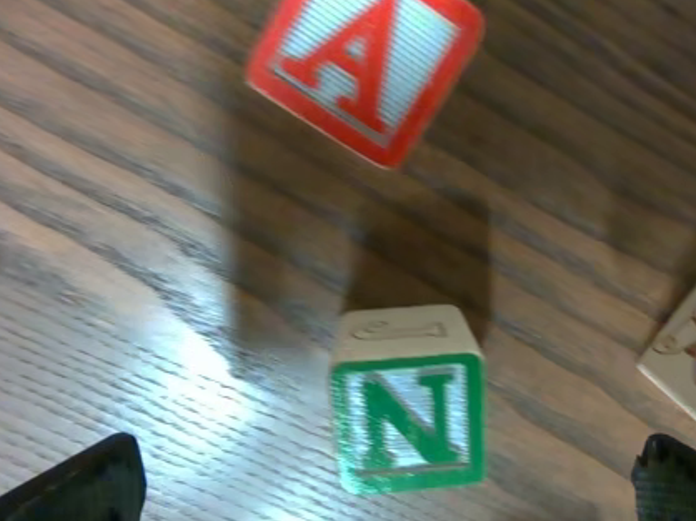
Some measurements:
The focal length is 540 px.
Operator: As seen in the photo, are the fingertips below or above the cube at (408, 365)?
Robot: Below
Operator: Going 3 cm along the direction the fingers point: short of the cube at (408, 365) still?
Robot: No
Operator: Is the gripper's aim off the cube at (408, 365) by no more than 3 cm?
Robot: Yes
